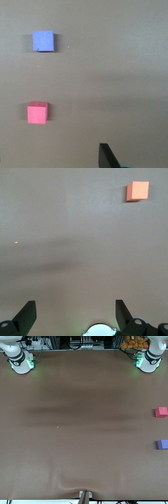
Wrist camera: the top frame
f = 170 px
How far does the hand have to reach forward to get level with the pinkish-red cube near (37, 112)? Don't use digits. fifteen inches
From the tips of the fingers, how far forward along the approach axis is the purple-blue cube near (43, 41)? Don't use digits. fourteen inches
The purple-blue cube near (43, 41) sits on which side of the fingers, left or right? left
